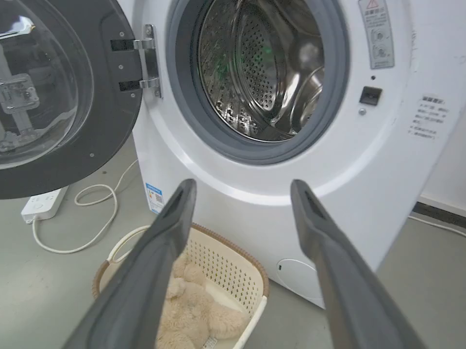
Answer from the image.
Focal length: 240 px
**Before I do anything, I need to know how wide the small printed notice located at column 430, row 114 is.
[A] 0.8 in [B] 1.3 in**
[B] 1.3 in

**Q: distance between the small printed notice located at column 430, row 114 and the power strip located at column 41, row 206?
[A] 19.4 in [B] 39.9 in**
[B] 39.9 in

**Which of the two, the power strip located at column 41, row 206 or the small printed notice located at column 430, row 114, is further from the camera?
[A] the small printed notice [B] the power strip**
[B] the power strip

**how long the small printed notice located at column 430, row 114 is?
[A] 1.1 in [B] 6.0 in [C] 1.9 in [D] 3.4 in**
[C] 1.9 in

